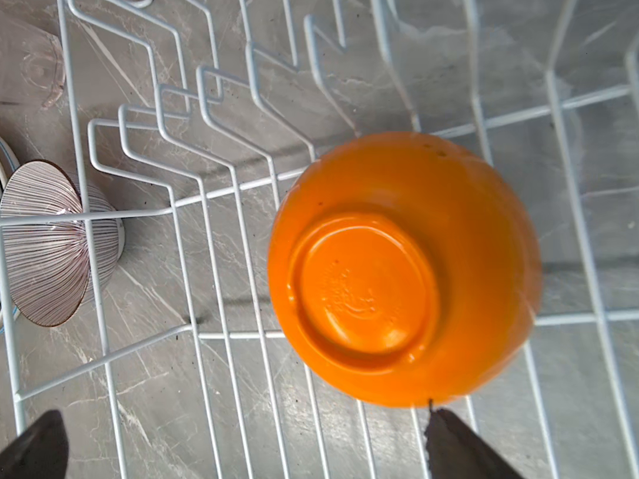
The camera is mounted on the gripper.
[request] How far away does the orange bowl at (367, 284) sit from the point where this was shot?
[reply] 147 millimeters
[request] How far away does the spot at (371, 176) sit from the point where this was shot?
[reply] 153 millimeters
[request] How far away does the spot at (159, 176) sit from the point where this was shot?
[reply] 280 millimeters
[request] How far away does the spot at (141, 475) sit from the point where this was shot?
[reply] 315 millimeters
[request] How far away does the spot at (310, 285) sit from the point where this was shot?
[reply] 155 millimeters
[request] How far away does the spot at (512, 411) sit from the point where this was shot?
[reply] 215 millimeters
